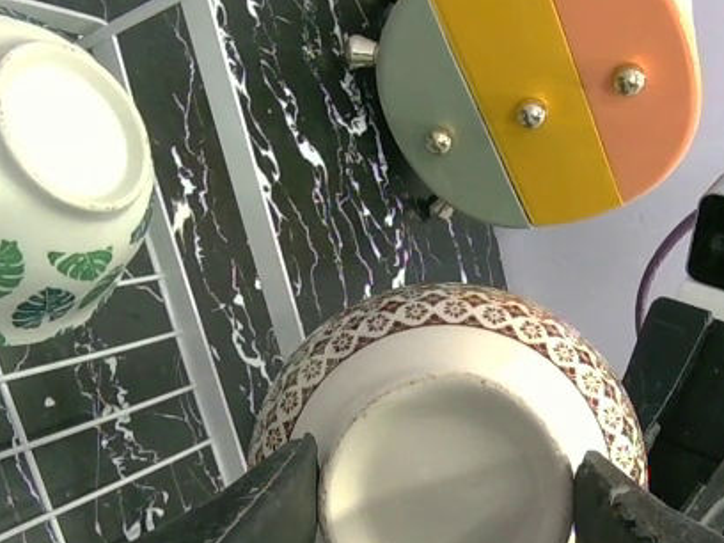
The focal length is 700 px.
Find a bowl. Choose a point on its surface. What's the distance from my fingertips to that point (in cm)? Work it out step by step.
Where the fingertips would meet: at (445, 458), depth ≈ 14.9 cm
Bowl: at (27, 180), depth ≈ 20.4 cm
Forward = object depth − fingertip depth = 20.4 − 14.9 = 5.5 cm
Right of the fingertips ≈ -12.4 cm
Down from the fingertips ≈ -7.5 cm
Straight-line distance = √(forward² + right² + down²) = √(5.5² + (-12.4)² + (-7.5)²) = 15.5 cm
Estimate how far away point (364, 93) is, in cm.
57.4
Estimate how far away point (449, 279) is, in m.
0.669
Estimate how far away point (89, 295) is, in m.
0.251
